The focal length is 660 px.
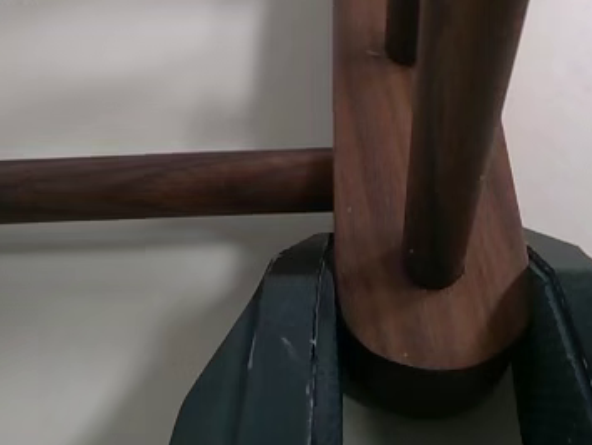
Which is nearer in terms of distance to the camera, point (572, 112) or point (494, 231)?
point (494, 231)

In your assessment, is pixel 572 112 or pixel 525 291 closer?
pixel 525 291

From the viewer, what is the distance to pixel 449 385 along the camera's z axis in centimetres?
8.0

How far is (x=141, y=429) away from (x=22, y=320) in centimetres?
2.8

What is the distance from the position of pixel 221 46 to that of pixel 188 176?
51 mm

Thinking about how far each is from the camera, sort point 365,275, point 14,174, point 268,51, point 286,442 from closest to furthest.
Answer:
point 286,442, point 365,275, point 14,174, point 268,51

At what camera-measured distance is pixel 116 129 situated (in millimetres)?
131

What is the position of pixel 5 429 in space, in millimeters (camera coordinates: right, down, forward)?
(-42, 30, 101)

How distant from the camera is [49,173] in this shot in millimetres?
104

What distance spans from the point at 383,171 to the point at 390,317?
2.2cm

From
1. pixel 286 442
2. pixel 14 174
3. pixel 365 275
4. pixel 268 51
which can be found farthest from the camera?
pixel 268 51

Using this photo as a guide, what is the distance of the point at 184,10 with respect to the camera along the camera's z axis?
0.489ft

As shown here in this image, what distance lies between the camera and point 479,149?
6.4cm

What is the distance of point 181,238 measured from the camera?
4.55 inches

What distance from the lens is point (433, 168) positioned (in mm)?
67

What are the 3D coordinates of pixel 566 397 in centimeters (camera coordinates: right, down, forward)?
(2.8, 1.8, 6.7)

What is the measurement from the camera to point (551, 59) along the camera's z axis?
13.5 centimetres

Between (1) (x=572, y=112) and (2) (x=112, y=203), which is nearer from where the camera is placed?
(2) (x=112, y=203)

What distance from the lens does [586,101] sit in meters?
0.128

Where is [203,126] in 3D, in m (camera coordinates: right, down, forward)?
(-0.018, -0.019, 0.130)

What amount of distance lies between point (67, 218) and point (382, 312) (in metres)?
0.053

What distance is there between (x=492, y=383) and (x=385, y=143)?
0.037 metres
